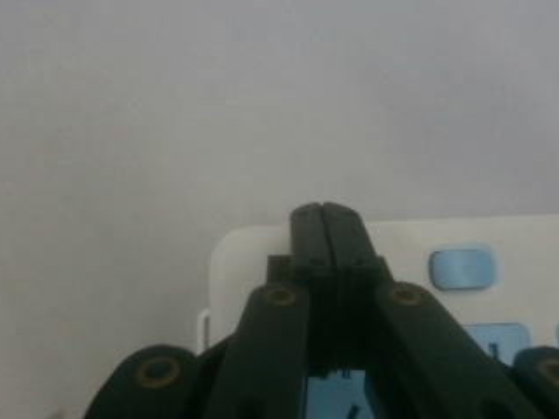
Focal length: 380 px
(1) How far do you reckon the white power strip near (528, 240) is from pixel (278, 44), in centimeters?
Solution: 12.0 centimeters
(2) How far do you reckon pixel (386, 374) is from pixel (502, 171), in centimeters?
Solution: 11.5 centimeters
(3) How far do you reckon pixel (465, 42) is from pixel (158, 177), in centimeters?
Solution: 14.0 centimeters
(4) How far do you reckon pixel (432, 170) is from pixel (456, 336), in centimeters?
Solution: 10.0 centimeters
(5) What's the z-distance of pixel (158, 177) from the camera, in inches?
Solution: 5.9 inches
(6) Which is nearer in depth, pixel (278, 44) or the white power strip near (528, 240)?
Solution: the white power strip near (528, 240)
